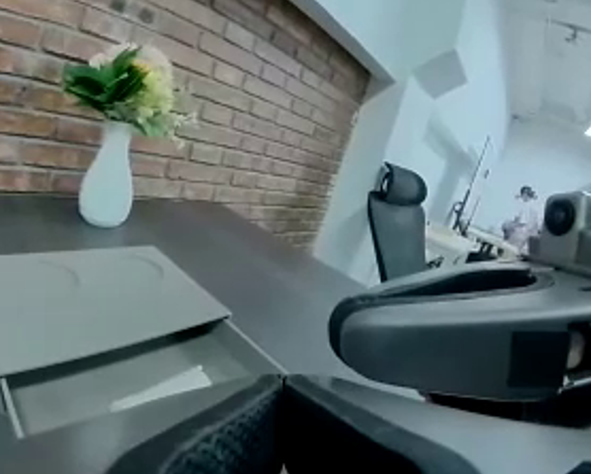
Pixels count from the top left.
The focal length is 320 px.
Prompt: Find the distance between point (205, 128) and the camera.
Response: 846mm

Prompt: Is point (319, 52) nearer the camera than point (28, 296) is? (Y/N)
Response: N

Prompt: Tell me the distance from the camera to point (339, 232).
Response: 1527mm

Prompt: For this image, is the camera closer to point (477, 28) or not, when compared with point (271, 383)? (Y/N)
Response: N

Prompt: What's the spatial distance between point (271, 383) and point (487, 275)?
Response: 107mm

Prompt: I'd like the distance from the camera to point (487, 275).
Response: 137mm

Prompt: how far apart point (205, 128) and point (477, 28)
Response: 1444mm

Prompt: Please estimate how far point (339, 232) lies from point (319, 52).
Response: 807mm

